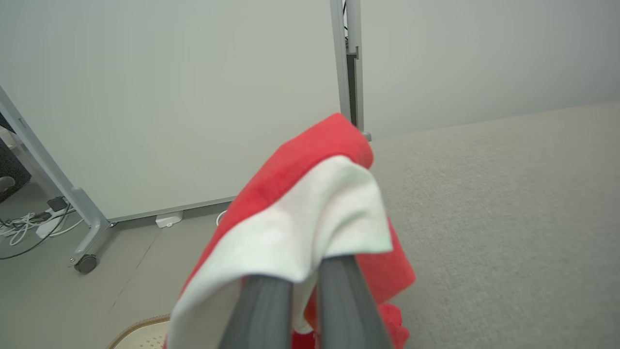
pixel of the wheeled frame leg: (87, 262)
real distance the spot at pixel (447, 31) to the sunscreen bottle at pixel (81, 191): No sunscreen bottle visible.
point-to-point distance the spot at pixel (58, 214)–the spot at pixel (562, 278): 1692mm.
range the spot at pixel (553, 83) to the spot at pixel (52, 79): 1495mm.
